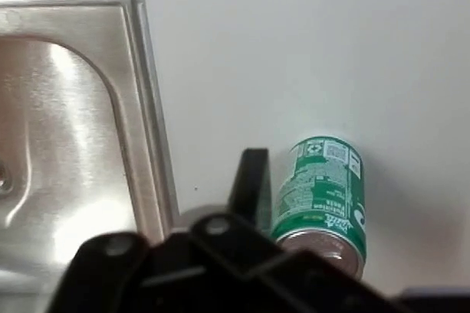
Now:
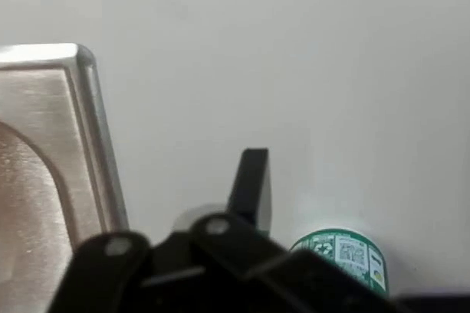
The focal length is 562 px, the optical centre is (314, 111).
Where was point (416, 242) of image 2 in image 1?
[388, 150]
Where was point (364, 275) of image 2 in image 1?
[344, 166]
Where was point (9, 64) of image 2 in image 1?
[78, 1]
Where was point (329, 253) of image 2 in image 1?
[319, 151]
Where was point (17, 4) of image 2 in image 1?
out of view
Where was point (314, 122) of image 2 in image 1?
[311, 51]
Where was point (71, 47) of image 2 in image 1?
out of view
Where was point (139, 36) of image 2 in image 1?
out of view
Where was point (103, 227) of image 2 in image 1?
[146, 132]
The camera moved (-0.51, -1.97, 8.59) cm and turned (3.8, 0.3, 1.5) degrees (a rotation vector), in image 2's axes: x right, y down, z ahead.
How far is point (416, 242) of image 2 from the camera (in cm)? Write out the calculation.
Same point in image 1: (388, 150)
Lens distortion: small
Without the rotation = (388, 150) rotated by (-3.8, -0.3, -1.5) degrees = (387, 186)
Shift in y = 186 − 242 = -56 px
Pixels from centre = 186 − 111 = 75 px
Depth = (focal length × move down − pixels from centre × move ahead) ÷ shift = (562 × (-1.97) − 75 × 8.59) ÷ (-56) = (-1107.14 − 644.25) ÷ (-56) = -1751.39 ÷ (-56) = 31.3 cm
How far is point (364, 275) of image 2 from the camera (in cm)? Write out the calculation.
Same point in image 1: (344, 166)
Lens distortion: small
Without the rotation = (344, 166) rotated by (-3.8, -0.3, -1.5) degrees = (343, 203)
Shift in y = 203 − 275 = -72 px
Pixels from centre = 203 − 111 = 92 px
Depth = (focal length × move down − pixels from centre × move ahead) ÷ shift = (562 × (-1.97) − 92 × 8.59) ÷ (-72) = (-1107.14 − 790.28) ÷ (-72) = -1897.42 ÷ (-72) = 26.4 cm
